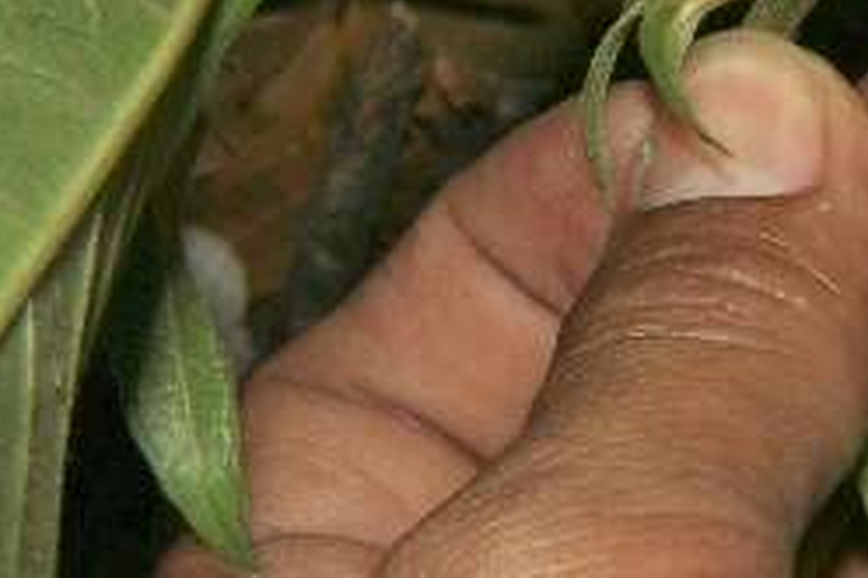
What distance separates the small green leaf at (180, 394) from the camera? Around 0.284 m.
